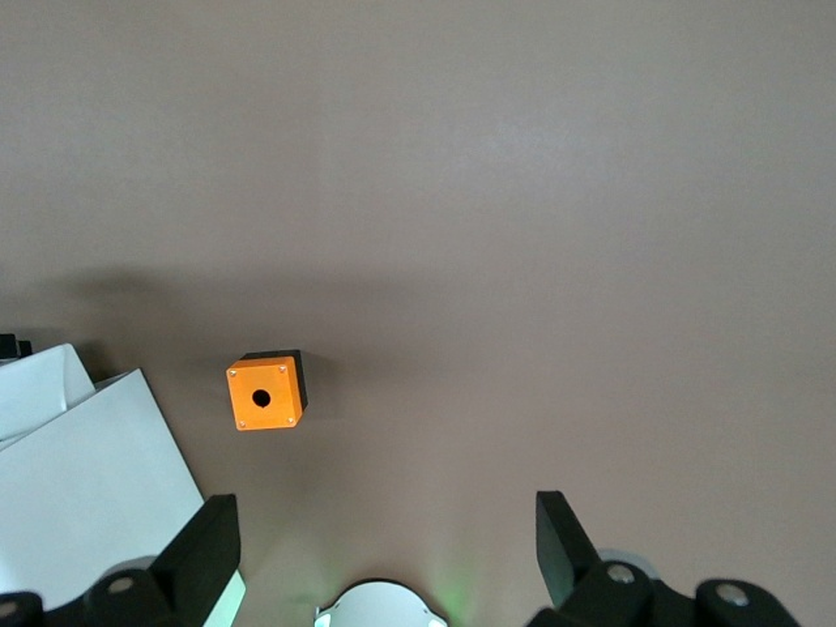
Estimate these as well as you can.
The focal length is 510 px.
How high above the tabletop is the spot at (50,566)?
0.243 meters

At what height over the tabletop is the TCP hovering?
0.464 meters

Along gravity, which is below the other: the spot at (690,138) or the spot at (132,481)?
the spot at (690,138)

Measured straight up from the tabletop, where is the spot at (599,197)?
0.000 meters

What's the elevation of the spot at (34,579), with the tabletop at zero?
0.260 meters

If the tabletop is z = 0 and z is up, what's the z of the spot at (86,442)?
0.143 meters

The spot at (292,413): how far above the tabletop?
0.061 meters

